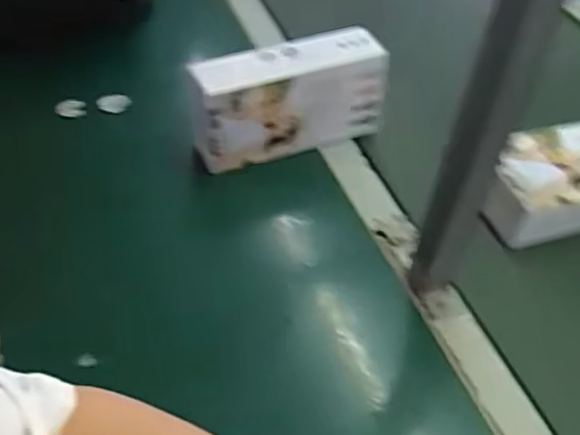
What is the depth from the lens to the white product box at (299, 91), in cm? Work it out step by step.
Opposite edges: (190, 121), (387, 77)
True size parallel to the image plane: about 21.8 cm
Size in the image = sqrt((387 - 190)^2 + (121 - 77)^2) = 202 px
Focal length: about 660 px
Depth = focal length * true size / size in the image = 660 * 21.8 / 202 = 71.2 cm
